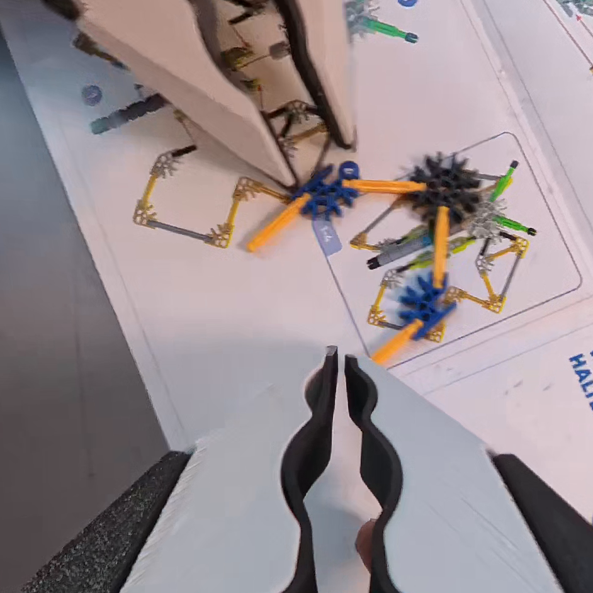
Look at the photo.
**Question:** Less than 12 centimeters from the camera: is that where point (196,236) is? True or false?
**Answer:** False.

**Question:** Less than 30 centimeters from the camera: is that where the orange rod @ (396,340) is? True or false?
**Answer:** True.

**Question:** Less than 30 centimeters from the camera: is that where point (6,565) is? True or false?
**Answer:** True.

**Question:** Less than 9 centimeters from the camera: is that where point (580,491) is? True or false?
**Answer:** False.

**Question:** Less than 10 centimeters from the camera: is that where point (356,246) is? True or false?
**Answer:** False.

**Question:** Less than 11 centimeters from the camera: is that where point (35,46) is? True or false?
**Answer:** False.

